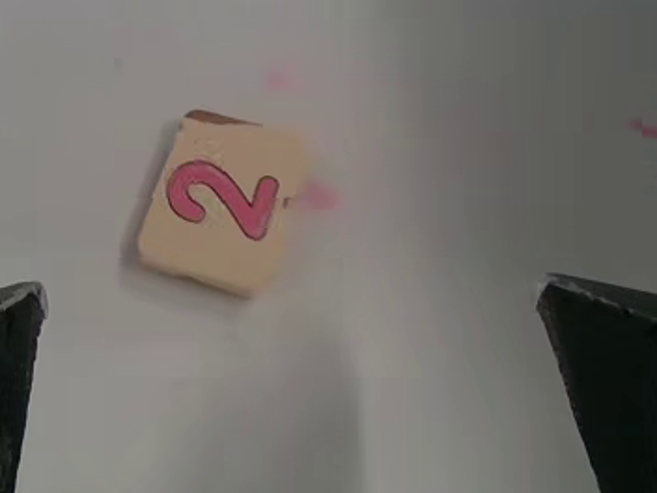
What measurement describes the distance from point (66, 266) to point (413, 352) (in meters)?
0.07

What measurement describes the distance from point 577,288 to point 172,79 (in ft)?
0.31

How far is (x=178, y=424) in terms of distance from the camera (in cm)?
12.6

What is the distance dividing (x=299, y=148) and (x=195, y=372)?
0.05 meters

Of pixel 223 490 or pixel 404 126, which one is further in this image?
pixel 404 126

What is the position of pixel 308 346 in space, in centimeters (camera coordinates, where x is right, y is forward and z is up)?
(-0.4, 13.6, -1.8)

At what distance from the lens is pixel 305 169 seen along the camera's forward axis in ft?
0.49

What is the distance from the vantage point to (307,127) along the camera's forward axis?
15.4cm

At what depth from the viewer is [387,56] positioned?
0.16 meters

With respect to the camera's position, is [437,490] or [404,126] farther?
[404,126]

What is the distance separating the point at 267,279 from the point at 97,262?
32mm

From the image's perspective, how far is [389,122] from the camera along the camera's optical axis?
6.20 inches

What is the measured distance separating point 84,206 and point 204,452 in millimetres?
52

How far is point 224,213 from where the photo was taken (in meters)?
0.14

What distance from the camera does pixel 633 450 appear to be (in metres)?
0.09

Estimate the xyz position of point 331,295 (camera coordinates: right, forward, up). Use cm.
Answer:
(0.0, 14.0, -0.9)

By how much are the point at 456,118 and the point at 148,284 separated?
0.07 m

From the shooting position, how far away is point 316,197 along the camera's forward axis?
148 millimetres

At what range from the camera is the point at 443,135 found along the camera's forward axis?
158 millimetres

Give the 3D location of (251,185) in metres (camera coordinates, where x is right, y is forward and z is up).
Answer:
(-0.015, 0.145, 0.012)
